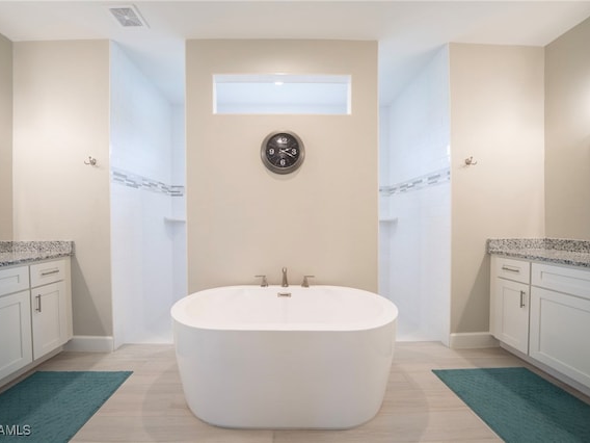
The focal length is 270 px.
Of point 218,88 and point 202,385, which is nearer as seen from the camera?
point 202,385

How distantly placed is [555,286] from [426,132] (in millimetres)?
1761

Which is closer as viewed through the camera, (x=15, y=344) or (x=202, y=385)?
(x=202, y=385)

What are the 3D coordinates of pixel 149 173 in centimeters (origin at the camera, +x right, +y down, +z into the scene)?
(-167, -55, 309)

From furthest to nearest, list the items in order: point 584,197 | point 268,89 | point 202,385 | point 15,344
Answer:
point 268,89
point 584,197
point 15,344
point 202,385

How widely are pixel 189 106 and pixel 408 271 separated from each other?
297cm

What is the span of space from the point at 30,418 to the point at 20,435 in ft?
0.42

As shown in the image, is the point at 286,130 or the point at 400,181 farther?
the point at 400,181

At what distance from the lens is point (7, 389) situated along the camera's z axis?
73.0 inches

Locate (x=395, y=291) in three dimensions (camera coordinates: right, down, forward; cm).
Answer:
(136, 95, 371)

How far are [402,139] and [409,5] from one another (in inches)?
65.3

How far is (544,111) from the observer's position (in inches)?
99.8

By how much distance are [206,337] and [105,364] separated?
144cm

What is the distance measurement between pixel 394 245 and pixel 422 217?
0.80 meters

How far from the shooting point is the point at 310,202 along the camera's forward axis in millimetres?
2414

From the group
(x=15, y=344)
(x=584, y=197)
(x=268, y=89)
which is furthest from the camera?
(x=268, y=89)

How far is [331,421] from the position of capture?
149 centimetres

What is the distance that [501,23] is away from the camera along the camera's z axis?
2.24 m

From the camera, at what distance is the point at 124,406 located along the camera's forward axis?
1.70 meters

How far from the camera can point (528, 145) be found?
2535 mm

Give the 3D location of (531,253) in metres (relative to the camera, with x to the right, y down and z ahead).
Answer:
(1.91, 0.26, 2.22)

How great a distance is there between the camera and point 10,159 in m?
2.34

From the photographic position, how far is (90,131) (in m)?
2.37
